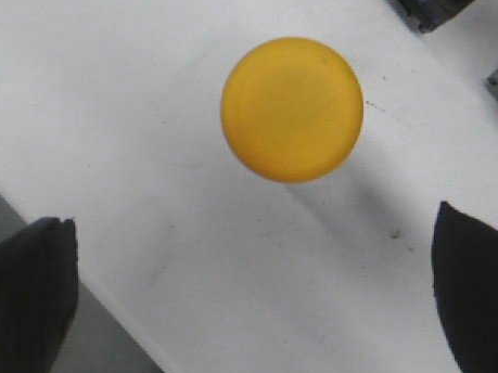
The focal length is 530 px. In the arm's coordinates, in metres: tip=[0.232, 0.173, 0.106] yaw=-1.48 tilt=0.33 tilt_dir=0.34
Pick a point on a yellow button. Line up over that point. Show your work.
Yellow button: pixel (292, 99)
Going straight down, the gripper lands at: (269, 202)
Error right in the picture ≈ 0.008 m
Error up in the picture ≈ 0.040 m
Picture right, in the arm's axes = (cos(yaw), sin(yaw)) = (cos(-1.48), sin(-1.48)) = (0.091, -0.996)
Picture up, in the arm's axes = (-sin(yaw), cos(yaw)) = (0.996, 0.091)
Move = error right · picture right + error up · picture up = 0.008 · (0.091, -0.996) + 0.040 · (0.996, 0.091) = (0.041, -0.004) m
Target = tip + move = (0.232, 0.173) + (0.041, -0.004) = (0.273, 0.169) m
Distance to move = √(0.041² + (-0.004)²) = 0.041 m
Already lined up (within 0.02 m)? 0.041 ≥ 0.02, so no
